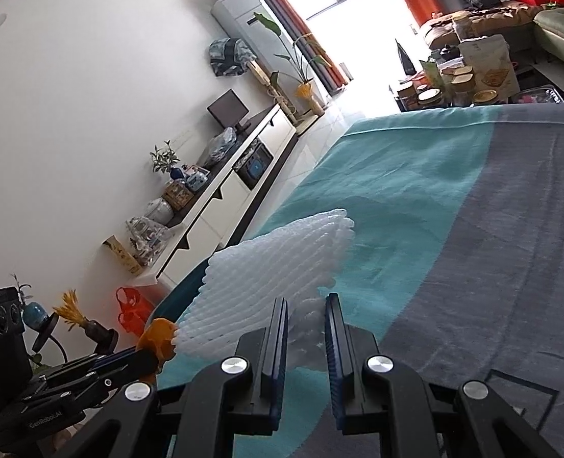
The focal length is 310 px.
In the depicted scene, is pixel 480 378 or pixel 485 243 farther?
pixel 485 243

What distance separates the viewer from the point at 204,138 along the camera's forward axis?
2586 millimetres

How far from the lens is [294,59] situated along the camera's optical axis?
10.125ft

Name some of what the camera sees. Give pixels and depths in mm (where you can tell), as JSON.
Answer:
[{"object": "white foam fruit net", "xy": [270, 279]}, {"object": "peel", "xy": [158, 338], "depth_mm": 191}]

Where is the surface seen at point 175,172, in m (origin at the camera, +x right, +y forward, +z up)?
(-0.785, 2.191, 0.410)

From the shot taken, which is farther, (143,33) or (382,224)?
(143,33)

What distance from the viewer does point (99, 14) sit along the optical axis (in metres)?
1.880

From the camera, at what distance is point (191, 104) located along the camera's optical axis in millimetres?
2539

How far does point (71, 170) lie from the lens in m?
1.666

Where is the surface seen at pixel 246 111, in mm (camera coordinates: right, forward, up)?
(-359, 2907, 1137)

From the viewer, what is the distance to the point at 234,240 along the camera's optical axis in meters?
2.094

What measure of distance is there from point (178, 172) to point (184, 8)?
6.597 feet

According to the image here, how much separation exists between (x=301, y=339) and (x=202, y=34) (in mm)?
3514

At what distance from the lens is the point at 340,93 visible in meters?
3.394

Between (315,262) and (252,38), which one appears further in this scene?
(252,38)

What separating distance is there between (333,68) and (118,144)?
2598 millimetres

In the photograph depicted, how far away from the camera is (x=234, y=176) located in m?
2.224

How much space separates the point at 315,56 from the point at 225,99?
1296mm
